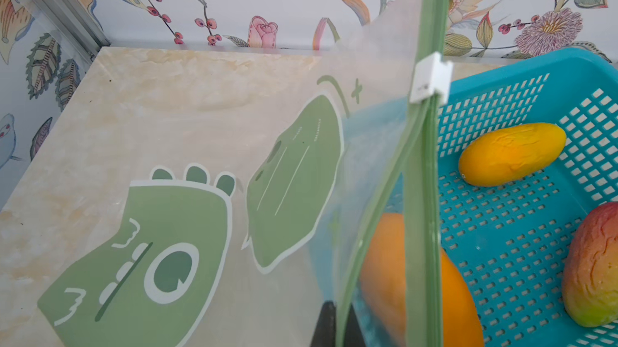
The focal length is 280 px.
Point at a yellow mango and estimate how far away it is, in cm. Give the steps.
Position in the image: (512, 153)
Opposite edges: (459, 170), (566, 135)
Apparent size = √((566 - 459)² + (170 - 135)²) = 113 px
Actual size ≈ 12.0 cm
Depth = focal length × actual size / apparent size = 280 × 12.0 / 113 = 29.7 cm
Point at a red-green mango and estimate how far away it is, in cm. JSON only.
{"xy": [604, 263], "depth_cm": 24.6}
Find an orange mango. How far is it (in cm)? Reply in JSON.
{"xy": [457, 331], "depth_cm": 20.5}
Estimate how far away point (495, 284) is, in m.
0.28
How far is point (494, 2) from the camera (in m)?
0.40
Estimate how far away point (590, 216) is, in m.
0.28
